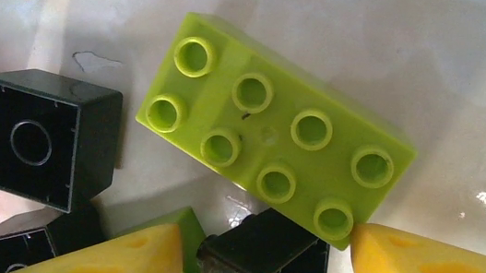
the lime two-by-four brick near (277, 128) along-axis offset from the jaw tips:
0.7 cm.
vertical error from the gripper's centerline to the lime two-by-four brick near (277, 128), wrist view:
2.9 cm up.
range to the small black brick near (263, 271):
8.1 cm.
